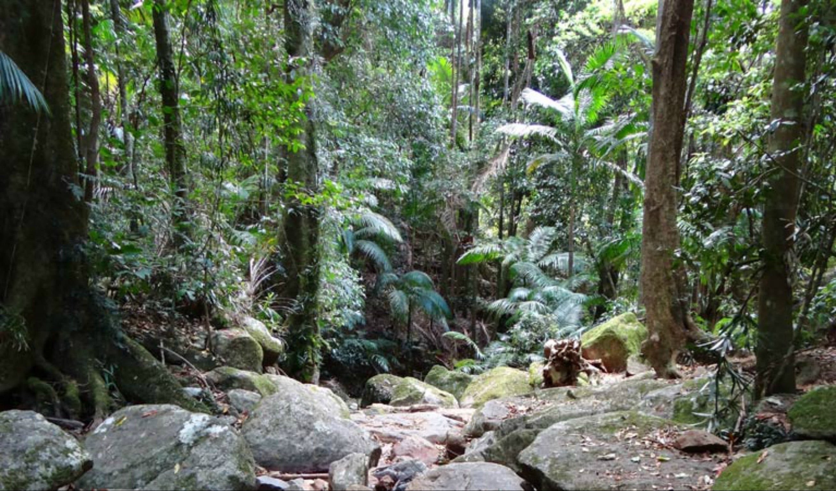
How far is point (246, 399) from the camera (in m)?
5.000
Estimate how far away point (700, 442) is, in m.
3.459
